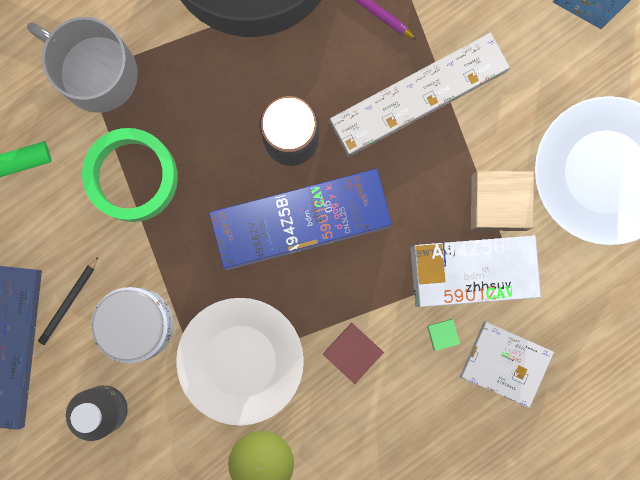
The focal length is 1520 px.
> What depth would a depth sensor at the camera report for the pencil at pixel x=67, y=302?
The estimated depth of the pencil at pixel x=67, y=302 from the camera is 169 centimeters.
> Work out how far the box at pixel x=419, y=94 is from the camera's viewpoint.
The z-distance from the camera to the box at pixel x=419, y=94 is 168 centimeters.
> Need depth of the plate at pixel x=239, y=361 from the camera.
The plate at pixel x=239, y=361 sits 170 centimeters from the camera.
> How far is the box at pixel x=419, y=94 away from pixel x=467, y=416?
The straight-line distance between the box at pixel x=419, y=94 and pixel x=467, y=416 is 36 centimeters.
